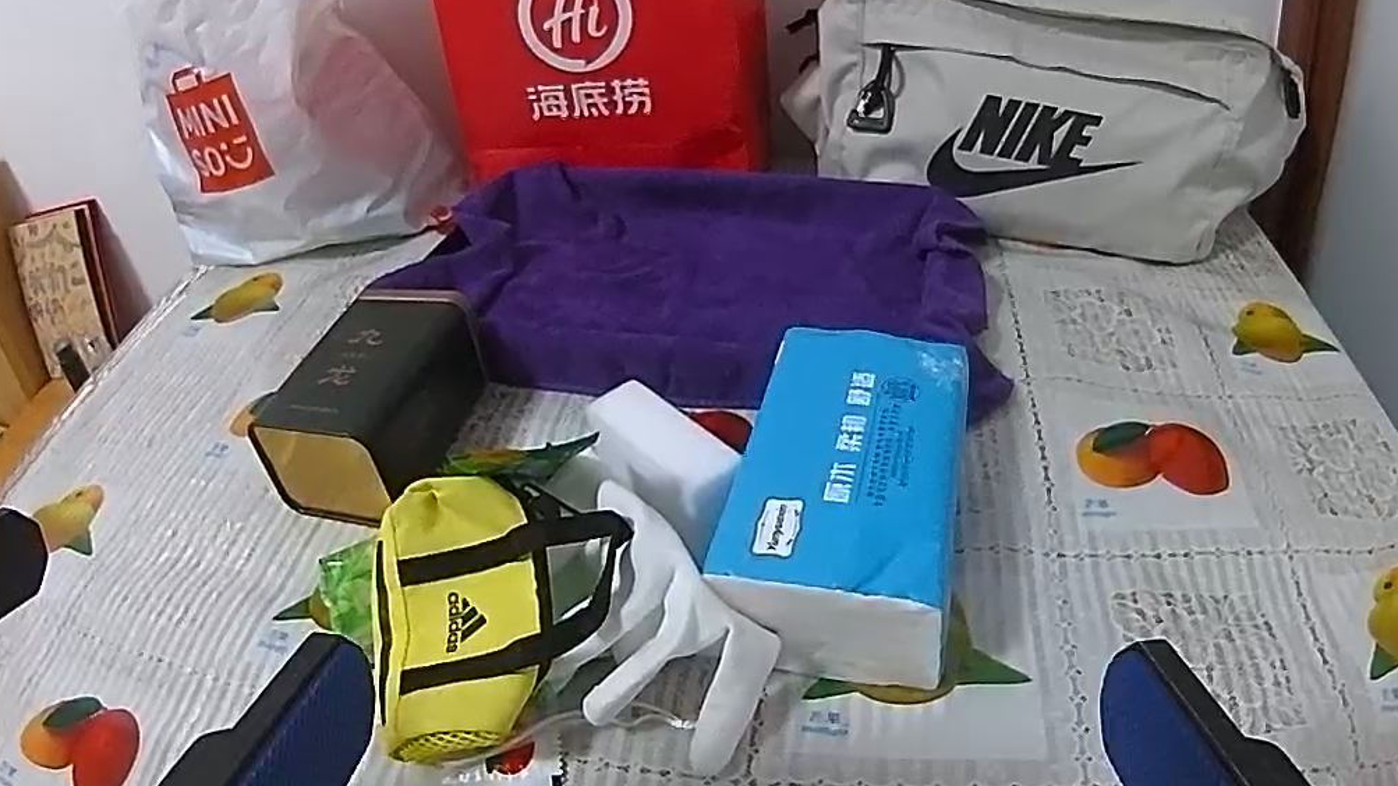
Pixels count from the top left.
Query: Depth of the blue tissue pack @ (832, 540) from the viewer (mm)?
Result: 306 mm
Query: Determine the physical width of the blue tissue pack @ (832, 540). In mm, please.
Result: 86 mm
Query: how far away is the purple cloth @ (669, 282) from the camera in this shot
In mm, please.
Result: 553 mm
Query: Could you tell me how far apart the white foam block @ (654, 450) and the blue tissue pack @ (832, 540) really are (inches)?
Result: 3.7 in
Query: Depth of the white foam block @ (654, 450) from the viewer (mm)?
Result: 362 mm
